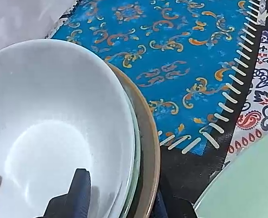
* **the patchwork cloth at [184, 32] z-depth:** 220 millimetres
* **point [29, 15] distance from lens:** 534 millimetres
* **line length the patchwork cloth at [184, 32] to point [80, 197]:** 179 millimetres
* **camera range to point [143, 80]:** 198 millimetres
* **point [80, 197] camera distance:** 95 millimetres
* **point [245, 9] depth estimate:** 223 millimetres
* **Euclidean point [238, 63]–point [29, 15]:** 518 millimetres
